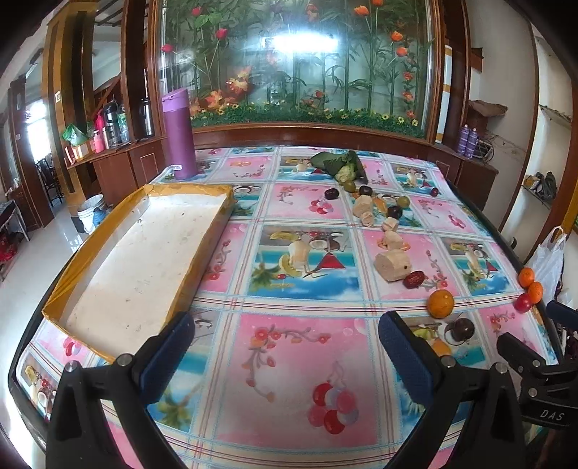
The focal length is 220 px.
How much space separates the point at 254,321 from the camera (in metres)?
0.203

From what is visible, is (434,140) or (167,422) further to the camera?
(434,140)

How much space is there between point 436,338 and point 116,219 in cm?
46.1

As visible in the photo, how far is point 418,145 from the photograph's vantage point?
43.97 inches

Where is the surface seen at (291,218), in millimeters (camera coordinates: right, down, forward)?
(9, -45, 334)

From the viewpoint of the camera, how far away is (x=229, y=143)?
1221 millimetres

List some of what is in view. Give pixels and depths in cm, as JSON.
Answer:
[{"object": "tabletop", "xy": [289, 361], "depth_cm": 17.2}]

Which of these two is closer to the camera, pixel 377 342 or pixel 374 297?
pixel 377 342

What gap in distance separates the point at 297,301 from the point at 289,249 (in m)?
0.081

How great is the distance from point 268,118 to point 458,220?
3.895 feet

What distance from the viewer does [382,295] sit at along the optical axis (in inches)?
8.87

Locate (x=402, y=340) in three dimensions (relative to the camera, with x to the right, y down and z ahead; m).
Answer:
(0.050, 0.040, 0.080)

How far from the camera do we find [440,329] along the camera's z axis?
7.26 inches

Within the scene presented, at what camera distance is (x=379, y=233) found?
12.20 inches

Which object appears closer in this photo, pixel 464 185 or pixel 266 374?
pixel 266 374

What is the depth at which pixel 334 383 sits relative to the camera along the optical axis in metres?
0.155

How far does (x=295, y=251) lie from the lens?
27.9 cm

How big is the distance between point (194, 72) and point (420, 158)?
5.096ft
